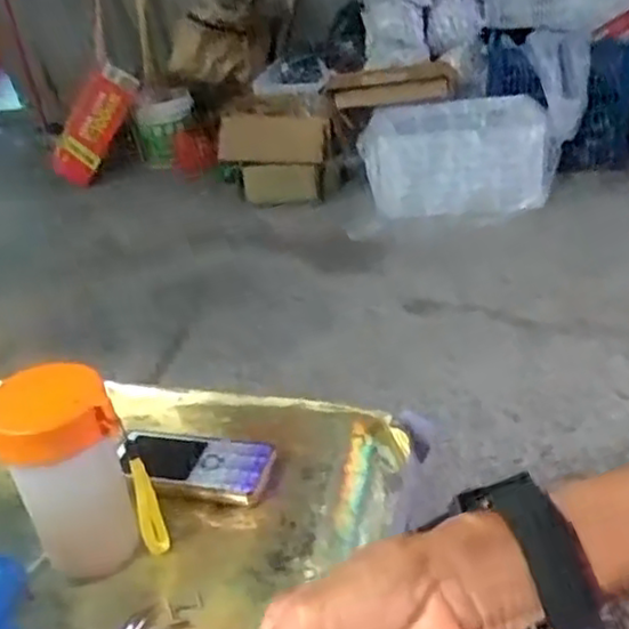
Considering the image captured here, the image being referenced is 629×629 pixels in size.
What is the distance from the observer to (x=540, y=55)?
2.455 m

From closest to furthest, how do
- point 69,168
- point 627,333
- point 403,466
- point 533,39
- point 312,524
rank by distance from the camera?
point 312,524 → point 403,466 → point 627,333 → point 533,39 → point 69,168

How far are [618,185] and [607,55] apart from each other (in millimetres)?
399

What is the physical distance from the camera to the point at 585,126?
2.331 meters

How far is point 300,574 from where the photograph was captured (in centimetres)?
49.0

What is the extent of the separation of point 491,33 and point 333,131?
62.9 centimetres

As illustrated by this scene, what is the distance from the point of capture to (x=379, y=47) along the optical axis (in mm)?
2525

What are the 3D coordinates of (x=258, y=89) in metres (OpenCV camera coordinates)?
(-0.195, -0.787, 2.688)

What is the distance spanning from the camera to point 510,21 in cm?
253.4

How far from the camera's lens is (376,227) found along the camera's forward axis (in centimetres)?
216.3

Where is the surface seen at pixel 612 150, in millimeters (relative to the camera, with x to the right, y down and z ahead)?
(938, -518, 2372)

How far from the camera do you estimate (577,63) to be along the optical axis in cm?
243.6

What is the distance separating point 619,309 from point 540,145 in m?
0.549

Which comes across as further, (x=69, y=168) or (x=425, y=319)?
(x=69, y=168)

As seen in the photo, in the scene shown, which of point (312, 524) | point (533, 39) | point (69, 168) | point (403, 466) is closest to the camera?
point (312, 524)

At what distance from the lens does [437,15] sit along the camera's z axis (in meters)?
2.424

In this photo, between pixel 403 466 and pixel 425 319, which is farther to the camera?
pixel 425 319

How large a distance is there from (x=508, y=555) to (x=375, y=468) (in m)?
0.285

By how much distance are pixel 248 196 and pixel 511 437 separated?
1.238 m

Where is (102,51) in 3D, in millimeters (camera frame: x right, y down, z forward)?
(-686, -849, 2504)

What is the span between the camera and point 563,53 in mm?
2442

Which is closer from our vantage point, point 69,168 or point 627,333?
point 627,333

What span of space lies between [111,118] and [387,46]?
1.000 m
